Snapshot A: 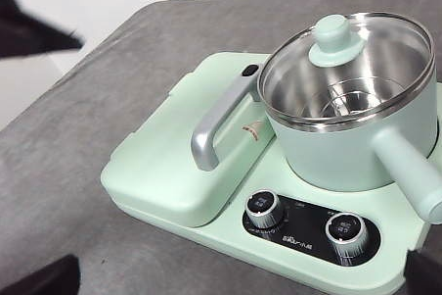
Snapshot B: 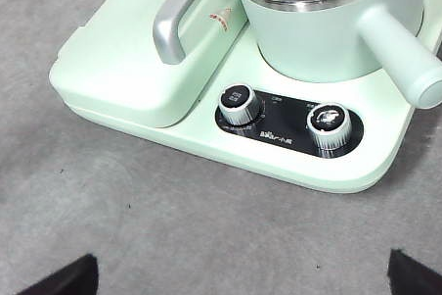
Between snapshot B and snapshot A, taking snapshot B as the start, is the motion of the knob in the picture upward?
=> No
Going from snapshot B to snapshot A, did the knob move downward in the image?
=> Yes
